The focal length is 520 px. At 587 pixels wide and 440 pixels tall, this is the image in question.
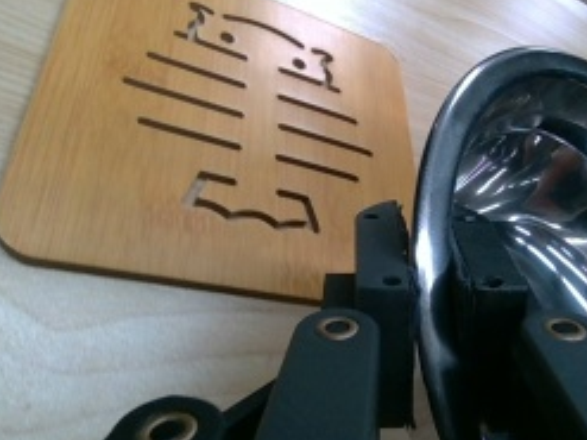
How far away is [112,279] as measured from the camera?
15.2 centimetres

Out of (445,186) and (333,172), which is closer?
(445,186)

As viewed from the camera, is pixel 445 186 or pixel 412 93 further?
pixel 412 93

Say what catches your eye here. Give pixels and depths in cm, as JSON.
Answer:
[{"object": "wooden trivet", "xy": [200, 124], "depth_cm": 18.6}, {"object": "tilted steel bowl", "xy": [583, 243], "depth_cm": 17.3}]

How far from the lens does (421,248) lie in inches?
3.42

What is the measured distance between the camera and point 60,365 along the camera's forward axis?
137 mm

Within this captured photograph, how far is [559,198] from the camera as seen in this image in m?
0.174

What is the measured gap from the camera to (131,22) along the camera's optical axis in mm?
197

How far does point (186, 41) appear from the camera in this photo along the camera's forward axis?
20.3 cm

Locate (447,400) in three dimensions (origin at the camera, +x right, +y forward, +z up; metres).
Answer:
(0.024, 0.077, -0.028)

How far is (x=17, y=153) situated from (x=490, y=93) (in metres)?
0.130

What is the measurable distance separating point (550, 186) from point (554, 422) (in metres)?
0.135

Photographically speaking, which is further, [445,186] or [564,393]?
[445,186]

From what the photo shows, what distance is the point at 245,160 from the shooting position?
0.186 m

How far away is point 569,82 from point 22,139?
0.548 feet

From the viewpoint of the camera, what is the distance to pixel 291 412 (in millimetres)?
58

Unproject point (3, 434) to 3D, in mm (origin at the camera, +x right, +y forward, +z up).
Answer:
(-64, 126, -48)
